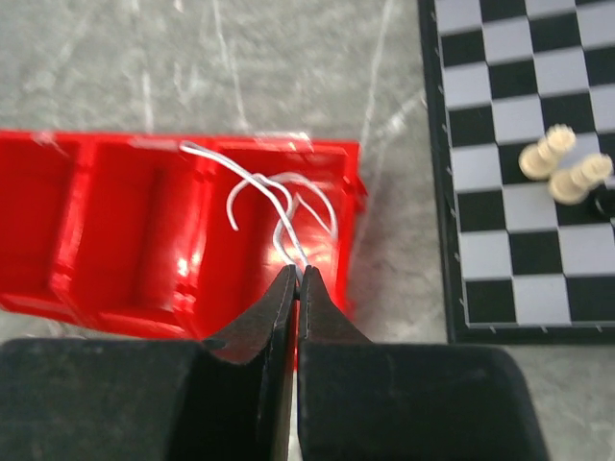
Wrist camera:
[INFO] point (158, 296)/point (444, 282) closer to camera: point (444, 282)
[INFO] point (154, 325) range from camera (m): 0.328
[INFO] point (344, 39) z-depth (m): 0.374
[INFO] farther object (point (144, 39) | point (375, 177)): point (144, 39)
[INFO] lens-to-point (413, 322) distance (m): 0.319
